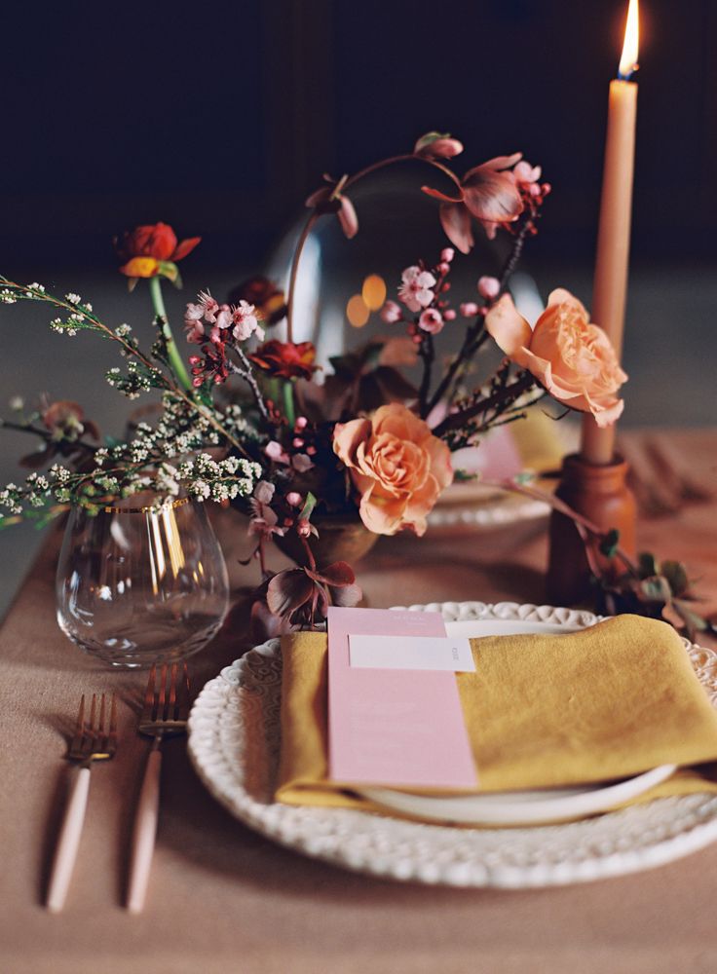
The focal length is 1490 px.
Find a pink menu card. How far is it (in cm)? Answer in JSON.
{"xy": [393, 710], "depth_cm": 83.1}
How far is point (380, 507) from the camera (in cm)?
94.8
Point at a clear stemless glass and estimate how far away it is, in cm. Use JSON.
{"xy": [141, 580], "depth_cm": 93.9}
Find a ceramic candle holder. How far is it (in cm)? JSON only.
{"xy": [597, 508], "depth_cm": 110.1}
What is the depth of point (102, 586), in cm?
93.7
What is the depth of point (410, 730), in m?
0.815
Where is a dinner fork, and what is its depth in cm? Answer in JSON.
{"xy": [156, 728], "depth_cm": 88.9}
